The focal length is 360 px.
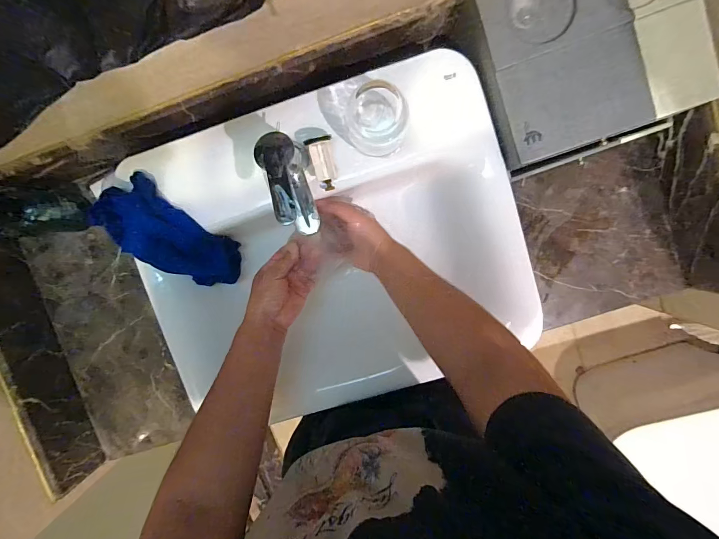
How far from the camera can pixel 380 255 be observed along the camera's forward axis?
1.606 ft

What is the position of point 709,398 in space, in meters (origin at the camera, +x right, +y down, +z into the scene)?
(1.002, 0.370, 1.019)

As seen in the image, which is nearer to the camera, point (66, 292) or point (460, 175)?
point (460, 175)

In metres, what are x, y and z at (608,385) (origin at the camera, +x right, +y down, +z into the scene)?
(0.860, 0.400, 1.229)

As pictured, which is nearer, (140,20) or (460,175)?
(140,20)

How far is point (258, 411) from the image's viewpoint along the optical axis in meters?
0.425

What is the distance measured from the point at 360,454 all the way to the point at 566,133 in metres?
0.443

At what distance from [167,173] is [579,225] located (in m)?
0.635

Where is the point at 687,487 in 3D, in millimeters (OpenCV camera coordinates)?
(1022, 679, 1108)

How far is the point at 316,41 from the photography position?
46.0 cm

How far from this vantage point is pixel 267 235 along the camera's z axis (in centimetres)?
58.8

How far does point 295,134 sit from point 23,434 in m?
0.621

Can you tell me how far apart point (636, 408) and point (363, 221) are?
4.105 ft

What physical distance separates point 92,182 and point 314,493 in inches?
24.31

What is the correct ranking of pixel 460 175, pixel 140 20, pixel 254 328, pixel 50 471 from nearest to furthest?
pixel 140 20
pixel 254 328
pixel 460 175
pixel 50 471

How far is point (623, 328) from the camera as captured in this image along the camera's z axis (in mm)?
1197

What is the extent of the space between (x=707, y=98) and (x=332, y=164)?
1.520ft

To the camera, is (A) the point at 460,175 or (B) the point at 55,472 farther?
(B) the point at 55,472

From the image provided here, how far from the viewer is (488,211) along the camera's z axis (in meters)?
0.510

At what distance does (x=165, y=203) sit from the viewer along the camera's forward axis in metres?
0.492

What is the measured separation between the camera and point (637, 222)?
0.572 meters

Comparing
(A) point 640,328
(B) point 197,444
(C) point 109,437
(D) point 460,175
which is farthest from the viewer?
(A) point 640,328

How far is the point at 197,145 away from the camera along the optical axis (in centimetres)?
49.2
